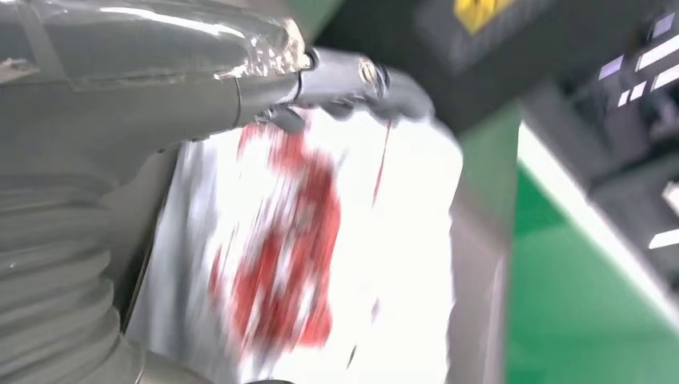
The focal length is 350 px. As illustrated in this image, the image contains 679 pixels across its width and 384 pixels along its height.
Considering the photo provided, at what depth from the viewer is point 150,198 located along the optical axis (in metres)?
0.174

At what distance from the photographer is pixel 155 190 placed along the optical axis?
0.178 m
